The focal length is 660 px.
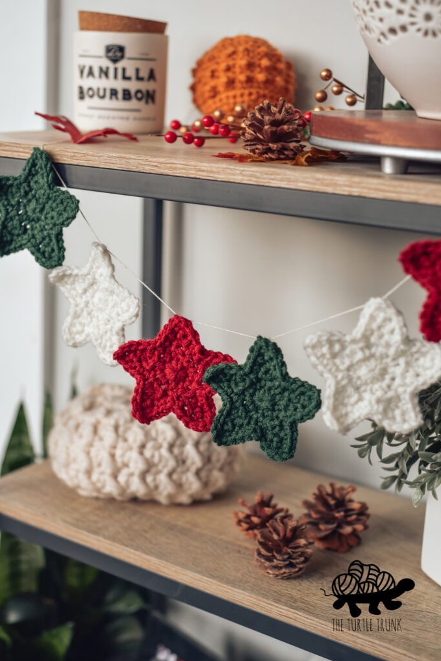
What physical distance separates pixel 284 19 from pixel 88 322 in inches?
18.0

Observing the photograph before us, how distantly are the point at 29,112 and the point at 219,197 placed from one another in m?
0.59

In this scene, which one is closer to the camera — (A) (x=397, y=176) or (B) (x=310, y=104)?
(A) (x=397, y=176)

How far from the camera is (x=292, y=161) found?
1.77ft

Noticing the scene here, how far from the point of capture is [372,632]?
586 mm

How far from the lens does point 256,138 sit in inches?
21.8

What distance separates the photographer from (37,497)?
32.2 inches

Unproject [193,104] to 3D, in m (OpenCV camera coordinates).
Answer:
(-0.03, -0.29, 0.84)

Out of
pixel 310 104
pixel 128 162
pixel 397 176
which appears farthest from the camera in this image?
pixel 310 104

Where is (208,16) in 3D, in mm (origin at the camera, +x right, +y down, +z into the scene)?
(-15, -401, 846)

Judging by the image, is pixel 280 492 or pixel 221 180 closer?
pixel 221 180

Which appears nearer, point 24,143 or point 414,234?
point 24,143

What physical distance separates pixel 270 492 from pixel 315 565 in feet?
0.53

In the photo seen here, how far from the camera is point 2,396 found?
3.75 ft

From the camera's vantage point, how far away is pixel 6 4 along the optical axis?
0.98m

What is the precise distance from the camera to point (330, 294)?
33.3 inches

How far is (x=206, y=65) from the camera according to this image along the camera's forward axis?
768 millimetres

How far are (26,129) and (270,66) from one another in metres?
0.44

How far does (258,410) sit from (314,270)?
36 centimetres

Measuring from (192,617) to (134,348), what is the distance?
626 millimetres

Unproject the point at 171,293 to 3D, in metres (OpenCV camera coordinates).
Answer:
(-0.07, -0.05, 0.97)

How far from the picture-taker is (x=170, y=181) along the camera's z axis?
54 cm

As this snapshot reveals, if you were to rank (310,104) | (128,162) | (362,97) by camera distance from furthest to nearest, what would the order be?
(310,104)
(362,97)
(128,162)
